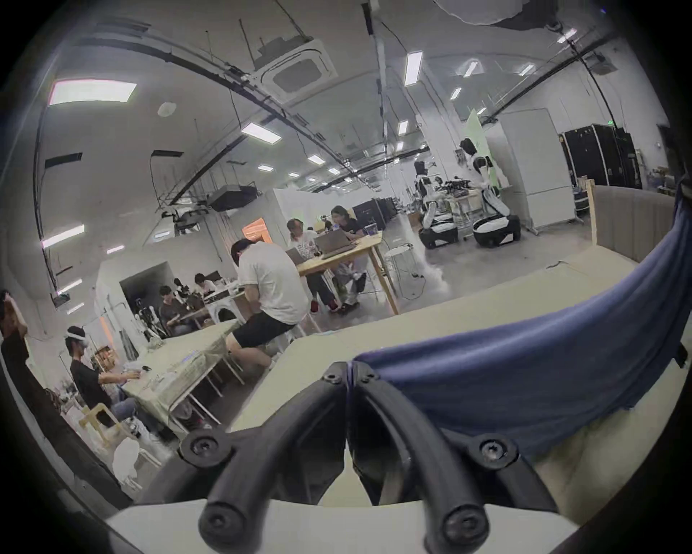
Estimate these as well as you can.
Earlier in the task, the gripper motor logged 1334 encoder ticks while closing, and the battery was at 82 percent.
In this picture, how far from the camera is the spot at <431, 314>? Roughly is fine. The spot at <431, 314> sits about 0.9 m away.
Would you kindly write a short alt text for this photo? A fisheye view from above a black gripper shows a blue cloth on a pale surface, with people working at tables and robots in a bright workshop.
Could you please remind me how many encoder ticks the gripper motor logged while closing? The gripper motor logged 1334 encoder ticks while closing.
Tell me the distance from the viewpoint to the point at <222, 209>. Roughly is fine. About 5.8 m from the camera.
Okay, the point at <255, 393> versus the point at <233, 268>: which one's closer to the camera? Looks like the point at <255, 393>.
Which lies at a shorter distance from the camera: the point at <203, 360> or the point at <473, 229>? The point at <203, 360> sits closer.
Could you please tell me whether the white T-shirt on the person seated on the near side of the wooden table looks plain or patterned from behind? Plain
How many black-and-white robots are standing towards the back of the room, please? Two
